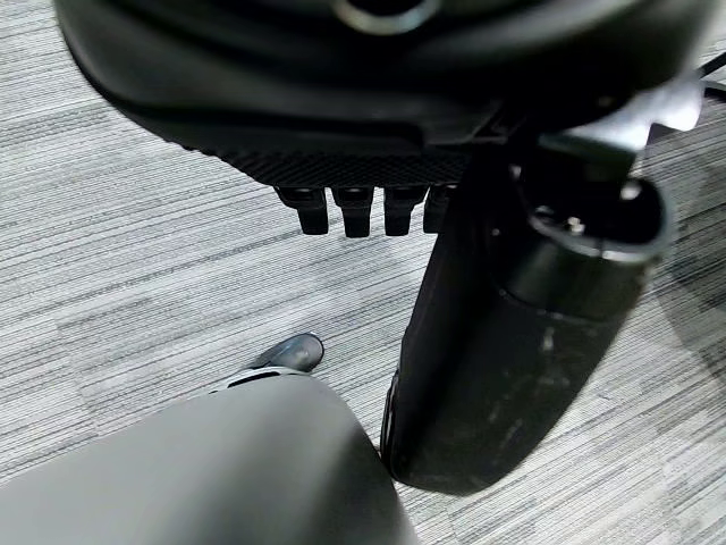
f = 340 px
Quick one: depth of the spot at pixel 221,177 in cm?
57.7 centimeters
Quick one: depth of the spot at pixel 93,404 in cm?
52.1 centimeters
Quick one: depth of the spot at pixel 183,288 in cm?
55.3 centimeters
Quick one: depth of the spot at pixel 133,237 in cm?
54.3 centimeters
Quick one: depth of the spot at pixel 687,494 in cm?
73.9 centimeters
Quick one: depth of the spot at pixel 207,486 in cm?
7.6 centimeters
